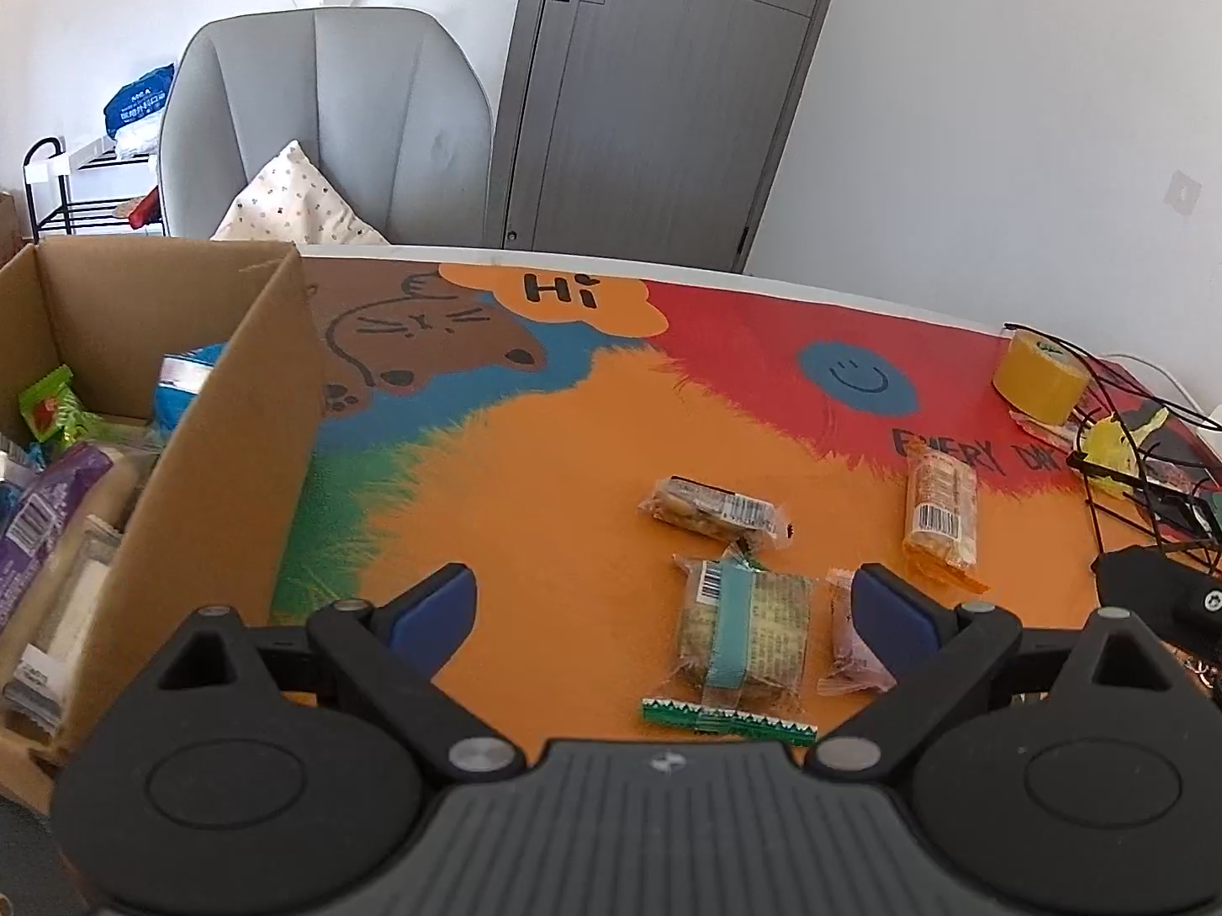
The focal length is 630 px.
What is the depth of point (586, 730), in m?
0.20
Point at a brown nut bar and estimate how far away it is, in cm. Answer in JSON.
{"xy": [716, 511], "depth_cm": 26.9}
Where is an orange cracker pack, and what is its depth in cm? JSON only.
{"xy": [943, 520], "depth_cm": 29.1}
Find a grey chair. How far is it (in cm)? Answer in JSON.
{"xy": [329, 120], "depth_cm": 68.8}
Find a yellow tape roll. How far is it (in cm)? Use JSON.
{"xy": [1041, 383], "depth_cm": 44.8}
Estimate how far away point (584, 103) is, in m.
1.65
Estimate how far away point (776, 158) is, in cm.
187.4
